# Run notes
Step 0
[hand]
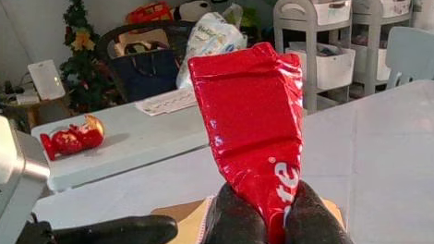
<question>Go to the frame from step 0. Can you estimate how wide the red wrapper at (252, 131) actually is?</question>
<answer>21 mm</answer>
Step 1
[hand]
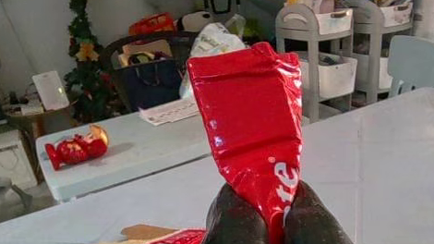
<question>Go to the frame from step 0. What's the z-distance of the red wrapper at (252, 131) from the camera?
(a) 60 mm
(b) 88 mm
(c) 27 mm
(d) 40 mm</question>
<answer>(b) 88 mm</answer>
